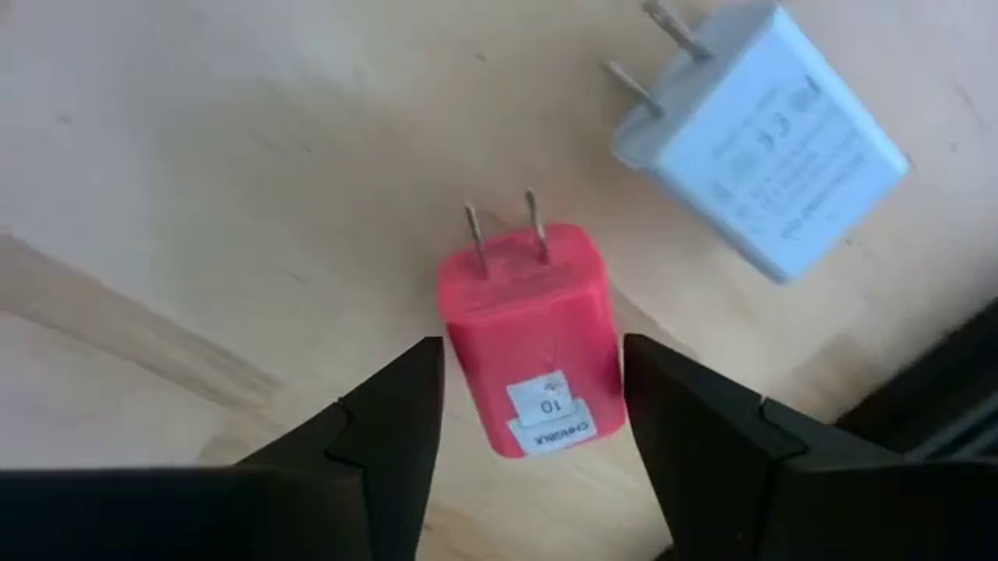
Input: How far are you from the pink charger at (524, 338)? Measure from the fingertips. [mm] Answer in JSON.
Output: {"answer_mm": 12}
